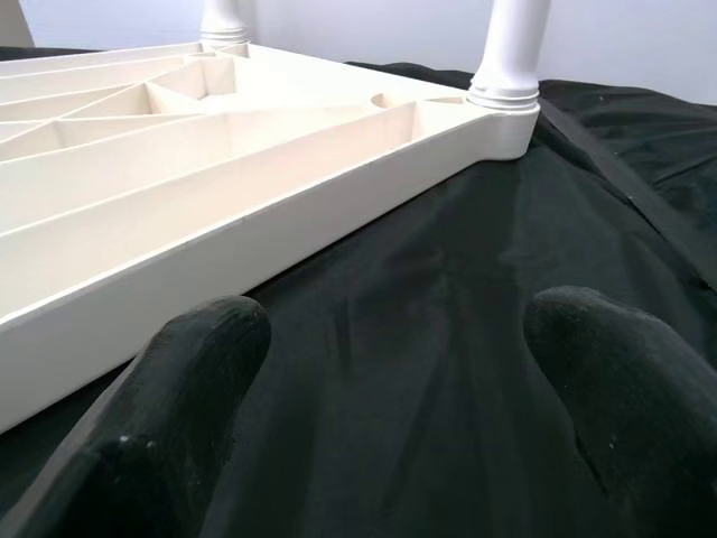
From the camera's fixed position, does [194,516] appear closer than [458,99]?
Yes

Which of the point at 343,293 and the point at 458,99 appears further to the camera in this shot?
the point at 458,99

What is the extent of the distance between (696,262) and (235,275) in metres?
0.23

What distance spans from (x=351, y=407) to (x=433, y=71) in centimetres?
44.8

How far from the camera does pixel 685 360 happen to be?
0.214 ft

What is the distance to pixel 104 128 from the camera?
0.833 feet

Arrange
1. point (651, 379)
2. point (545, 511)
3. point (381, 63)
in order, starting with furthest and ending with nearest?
point (381, 63)
point (545, 511)
point (651, 379)

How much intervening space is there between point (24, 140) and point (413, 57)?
400 mm

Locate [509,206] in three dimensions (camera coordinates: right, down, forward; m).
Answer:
(0.090, -0.034, 0.271)

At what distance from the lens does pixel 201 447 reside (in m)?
0.07

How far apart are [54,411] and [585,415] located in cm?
15.3

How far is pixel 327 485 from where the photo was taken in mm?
129

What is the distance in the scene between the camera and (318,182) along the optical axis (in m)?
0.20

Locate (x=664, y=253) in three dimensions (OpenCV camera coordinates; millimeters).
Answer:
(162, -5, 239)

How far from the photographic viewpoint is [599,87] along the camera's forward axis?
1.579ft

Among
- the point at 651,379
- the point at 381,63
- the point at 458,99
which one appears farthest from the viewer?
the point at 381,63

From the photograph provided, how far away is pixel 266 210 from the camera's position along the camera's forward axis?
0.18 metres

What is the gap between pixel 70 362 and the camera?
140 millimetres

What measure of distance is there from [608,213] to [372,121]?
155 millimetres

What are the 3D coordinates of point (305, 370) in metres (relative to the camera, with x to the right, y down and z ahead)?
(-0.019, 0.039, 0.163)

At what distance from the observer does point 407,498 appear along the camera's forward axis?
0.13 metres

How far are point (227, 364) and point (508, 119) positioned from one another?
0.912 ft

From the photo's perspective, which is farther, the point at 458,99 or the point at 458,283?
the point at 458,99
